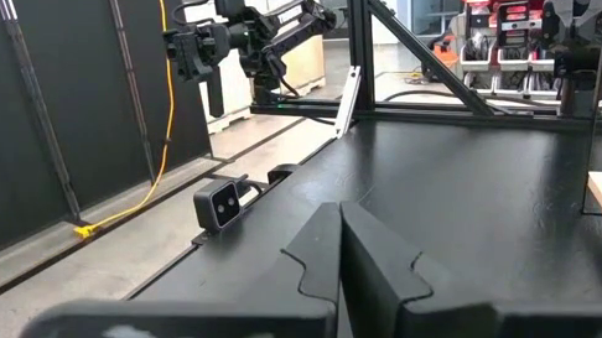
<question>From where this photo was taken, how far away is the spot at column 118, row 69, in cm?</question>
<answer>Roughly 259 centimeters.</answer>
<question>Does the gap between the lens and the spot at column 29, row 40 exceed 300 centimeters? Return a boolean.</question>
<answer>False</answer>
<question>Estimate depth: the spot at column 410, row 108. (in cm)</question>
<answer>Roughly 80 centimeters.</answer>
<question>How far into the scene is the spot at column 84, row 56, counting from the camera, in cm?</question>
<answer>Roughly 239 centimeters.</answer>
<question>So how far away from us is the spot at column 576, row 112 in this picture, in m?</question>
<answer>Roughly 0.62 meters.</answer>
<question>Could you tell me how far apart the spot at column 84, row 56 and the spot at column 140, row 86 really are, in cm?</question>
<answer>Roughly 43 centimeters.</answer>
